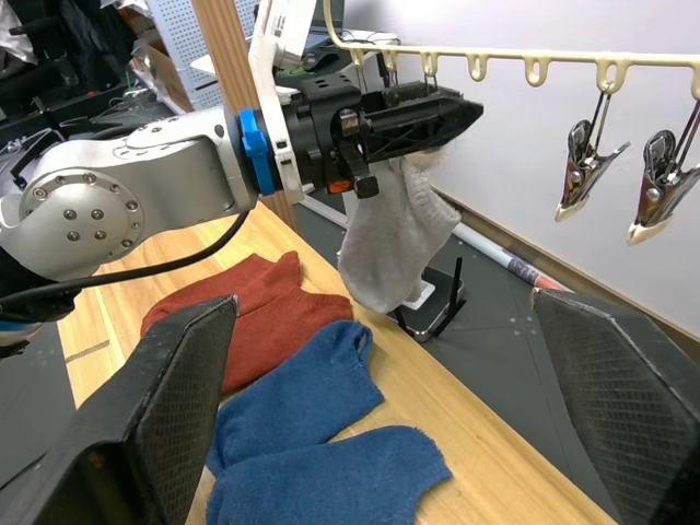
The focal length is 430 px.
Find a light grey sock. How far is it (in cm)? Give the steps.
Pixel: (399, 226)
Edge pixels: (354, 215), (434, 253)
Apparent size = sqrt((434 - 354)^2 + (253 - 215)^2) = 89 px
True size ≈ 7.2 cm
Depth = focal length * true size / apparent size = 430 * 7.2 / 89 = 34.8 cm
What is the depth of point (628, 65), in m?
0.18
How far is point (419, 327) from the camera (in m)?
1.13
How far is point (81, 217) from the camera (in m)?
0.21
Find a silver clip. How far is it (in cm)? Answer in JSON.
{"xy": [586, 166], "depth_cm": 20.9}
